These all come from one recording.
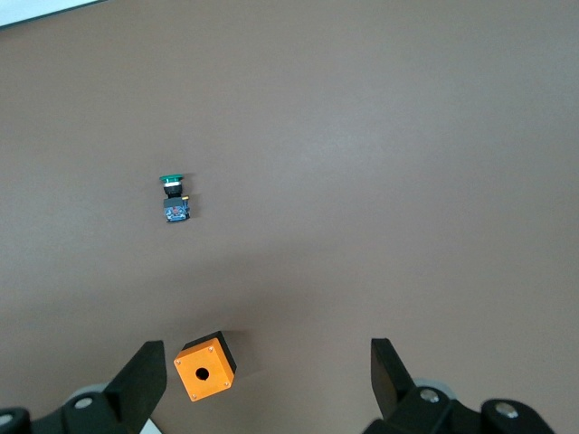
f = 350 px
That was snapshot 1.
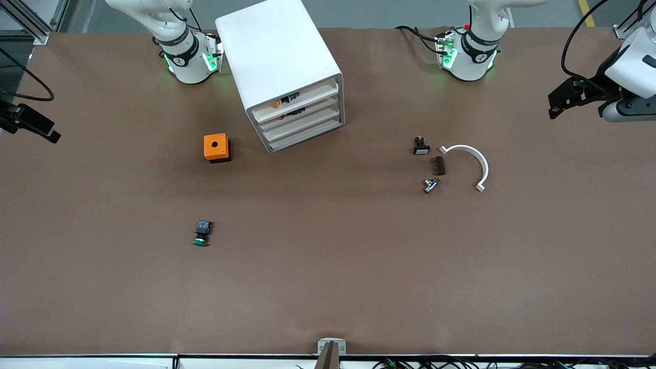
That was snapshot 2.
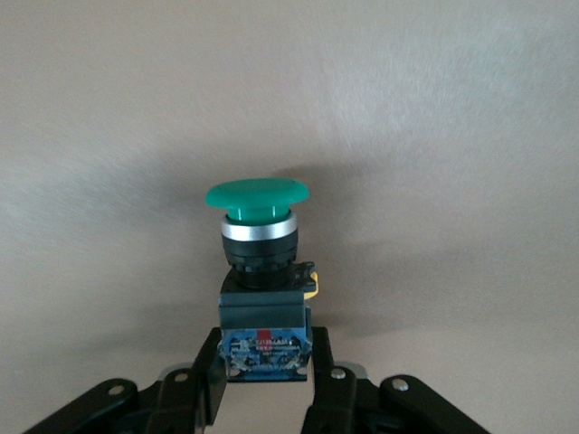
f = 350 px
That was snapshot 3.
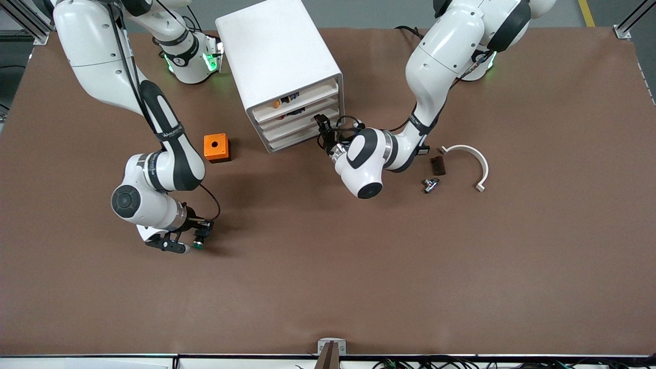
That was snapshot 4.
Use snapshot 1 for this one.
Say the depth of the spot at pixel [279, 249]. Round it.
It's 61 cm away.

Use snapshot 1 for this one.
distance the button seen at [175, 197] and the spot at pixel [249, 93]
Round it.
Estimated: 21 cm.

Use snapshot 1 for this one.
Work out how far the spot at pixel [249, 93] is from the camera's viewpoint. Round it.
59 cm.

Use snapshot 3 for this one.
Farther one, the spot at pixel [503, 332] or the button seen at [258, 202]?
the spot at pixel [503, 332]

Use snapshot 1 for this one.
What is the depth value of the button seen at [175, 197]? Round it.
Depth: 58 cm.

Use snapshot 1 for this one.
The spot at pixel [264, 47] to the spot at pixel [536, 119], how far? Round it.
roughly 48 cm

